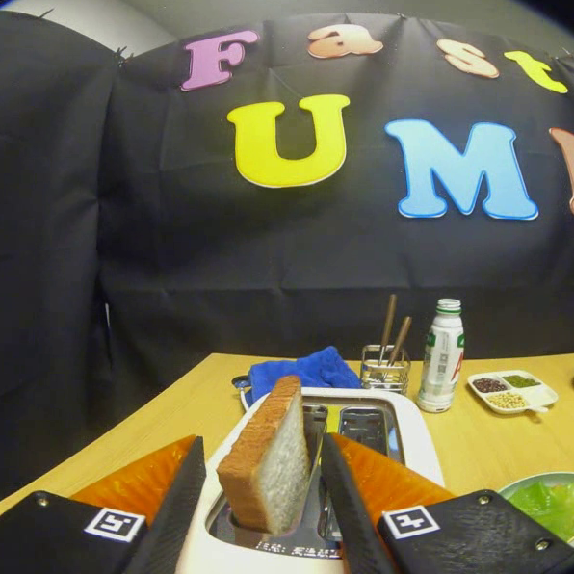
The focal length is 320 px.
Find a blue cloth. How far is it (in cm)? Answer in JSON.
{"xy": [321, 368], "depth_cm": 51.1}
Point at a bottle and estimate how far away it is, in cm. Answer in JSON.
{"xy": [445, 339], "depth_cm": 40.9}
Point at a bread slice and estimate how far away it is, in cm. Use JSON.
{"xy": [265, 466], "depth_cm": 11.0}
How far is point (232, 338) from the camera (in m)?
0.78
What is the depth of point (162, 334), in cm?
84.6
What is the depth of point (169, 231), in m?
0.79
